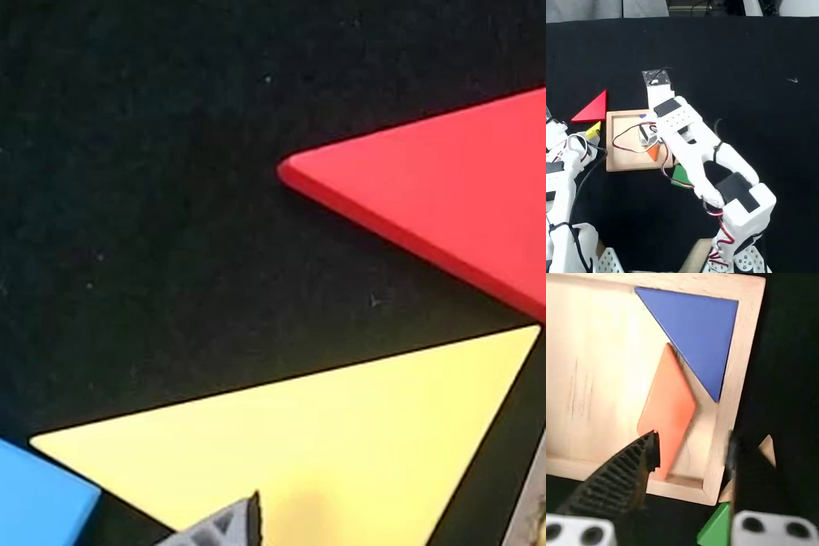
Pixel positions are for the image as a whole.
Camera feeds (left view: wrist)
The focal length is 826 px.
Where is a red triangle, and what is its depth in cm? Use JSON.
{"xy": [510, 183], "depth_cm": 15.9}
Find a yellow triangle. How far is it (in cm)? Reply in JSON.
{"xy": [319, 470], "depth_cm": 14.5}
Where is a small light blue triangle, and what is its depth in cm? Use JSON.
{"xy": [4, 518], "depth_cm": 13.3}
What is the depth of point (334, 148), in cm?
15.2
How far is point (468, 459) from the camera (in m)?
0.151
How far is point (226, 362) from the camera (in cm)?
15.1
